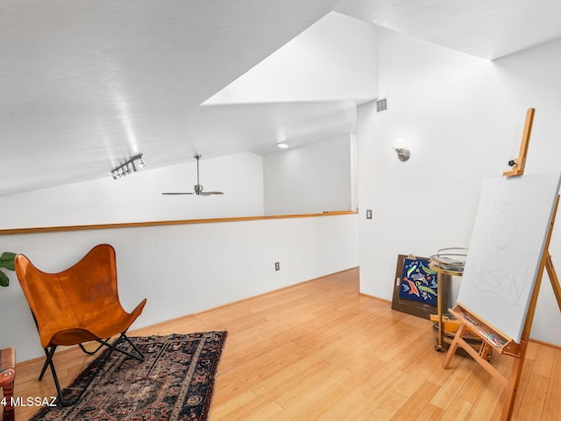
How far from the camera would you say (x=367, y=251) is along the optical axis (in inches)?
139

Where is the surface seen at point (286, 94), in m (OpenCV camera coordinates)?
(0.06, -1.21, 2.90)

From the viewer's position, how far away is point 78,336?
1.86m

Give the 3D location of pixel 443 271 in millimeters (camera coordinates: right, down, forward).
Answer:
(1284, 481, 2180)

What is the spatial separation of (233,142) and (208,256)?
2538 mm

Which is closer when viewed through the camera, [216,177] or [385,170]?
[385,170]

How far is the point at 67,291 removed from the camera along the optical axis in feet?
7.33

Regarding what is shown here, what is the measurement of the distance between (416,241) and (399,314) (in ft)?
2.68

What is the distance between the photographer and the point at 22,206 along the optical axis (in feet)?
18.5

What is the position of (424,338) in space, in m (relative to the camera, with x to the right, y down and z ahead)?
(1.28, 1.14, 2.46)

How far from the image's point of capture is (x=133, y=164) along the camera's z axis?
4938mm

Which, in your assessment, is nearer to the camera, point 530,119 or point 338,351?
point 530,119

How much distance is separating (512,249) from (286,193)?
18.1ft

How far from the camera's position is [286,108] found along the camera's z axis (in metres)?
3.30

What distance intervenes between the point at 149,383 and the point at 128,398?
0.54 feet

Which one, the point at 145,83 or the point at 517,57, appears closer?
the point at 145,83

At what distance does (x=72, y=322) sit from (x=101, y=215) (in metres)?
4.72

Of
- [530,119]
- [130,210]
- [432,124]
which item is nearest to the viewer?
[530,119]

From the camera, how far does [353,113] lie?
13.5ft

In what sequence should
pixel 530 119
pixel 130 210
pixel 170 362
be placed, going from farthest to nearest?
pixel 130 210
pixel 170 362
pixel 530 119

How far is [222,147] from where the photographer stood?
17.7ft

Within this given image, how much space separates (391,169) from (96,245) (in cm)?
315

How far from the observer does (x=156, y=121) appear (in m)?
2.91
